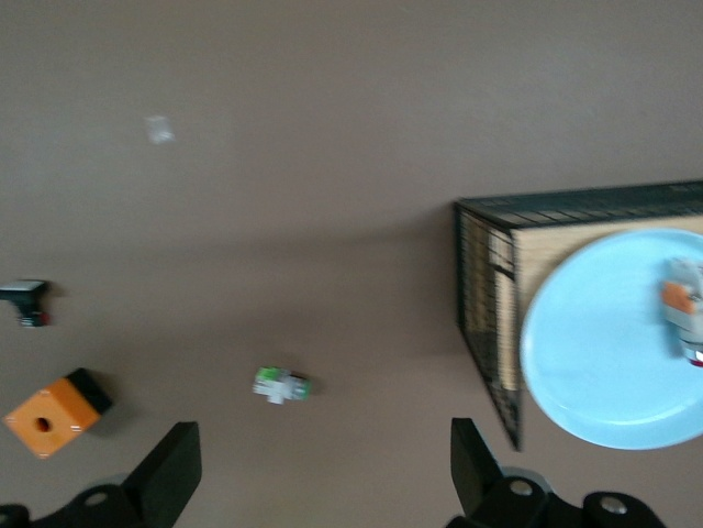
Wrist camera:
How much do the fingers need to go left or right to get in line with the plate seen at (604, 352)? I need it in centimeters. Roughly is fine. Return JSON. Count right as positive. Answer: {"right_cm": 21}
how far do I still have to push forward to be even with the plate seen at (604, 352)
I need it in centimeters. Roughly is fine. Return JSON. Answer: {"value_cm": 18}
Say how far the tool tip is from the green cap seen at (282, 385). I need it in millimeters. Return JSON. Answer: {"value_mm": 382}
